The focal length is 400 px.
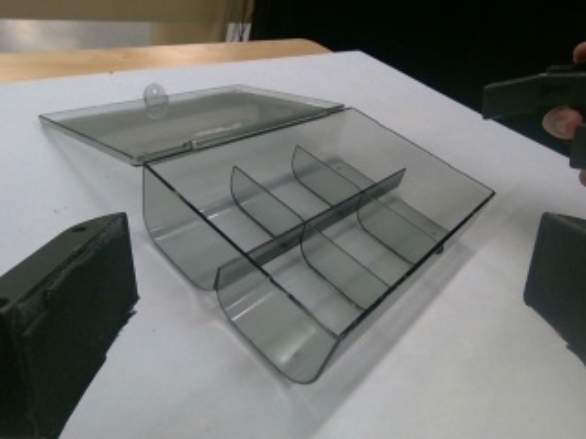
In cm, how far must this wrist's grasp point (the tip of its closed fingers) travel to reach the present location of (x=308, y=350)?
6.2

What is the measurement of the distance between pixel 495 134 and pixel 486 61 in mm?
546

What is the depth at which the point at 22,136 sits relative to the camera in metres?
0.250

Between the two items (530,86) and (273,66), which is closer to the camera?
(530,86)

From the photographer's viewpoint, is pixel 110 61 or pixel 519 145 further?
pixel 519 145

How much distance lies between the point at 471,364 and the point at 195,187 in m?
0.177

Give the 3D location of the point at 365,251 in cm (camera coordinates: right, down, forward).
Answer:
(4.5, 2.0, 25.0)

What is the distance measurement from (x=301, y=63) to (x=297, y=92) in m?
0.095

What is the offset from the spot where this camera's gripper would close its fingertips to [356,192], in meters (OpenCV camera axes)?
(0.033, -0.019, 0.150)

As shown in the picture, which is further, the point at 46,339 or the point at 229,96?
the point at 229,96

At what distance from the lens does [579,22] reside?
77.8 centimetres

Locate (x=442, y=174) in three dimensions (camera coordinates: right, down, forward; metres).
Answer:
(0.104, -0.031, 0.280)

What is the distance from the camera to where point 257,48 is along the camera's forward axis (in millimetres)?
563

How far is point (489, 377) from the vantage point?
20.2 cm

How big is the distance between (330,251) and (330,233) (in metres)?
0.017

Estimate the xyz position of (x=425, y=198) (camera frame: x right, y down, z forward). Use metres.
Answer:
(0.097, -0.015, 0.293)

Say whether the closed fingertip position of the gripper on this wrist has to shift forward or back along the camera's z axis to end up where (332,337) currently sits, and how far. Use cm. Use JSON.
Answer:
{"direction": "forward", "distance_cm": 2.8}

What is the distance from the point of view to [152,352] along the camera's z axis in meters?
0.166

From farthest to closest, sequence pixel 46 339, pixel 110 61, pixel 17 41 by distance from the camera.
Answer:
pixel 17 41, pixel 110 61, pixel 46 339

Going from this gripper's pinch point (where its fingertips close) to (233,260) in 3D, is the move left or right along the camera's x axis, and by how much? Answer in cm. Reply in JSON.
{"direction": "left", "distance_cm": 3.3}

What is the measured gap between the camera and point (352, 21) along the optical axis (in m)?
1.146

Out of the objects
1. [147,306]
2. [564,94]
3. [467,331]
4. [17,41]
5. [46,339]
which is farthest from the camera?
[17,41]

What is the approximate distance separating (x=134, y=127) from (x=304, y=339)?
20.8 centimetres

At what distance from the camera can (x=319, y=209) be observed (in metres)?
0.272

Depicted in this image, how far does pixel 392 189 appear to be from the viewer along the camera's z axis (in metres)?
0.303

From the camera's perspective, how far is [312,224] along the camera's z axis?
22.4 cm
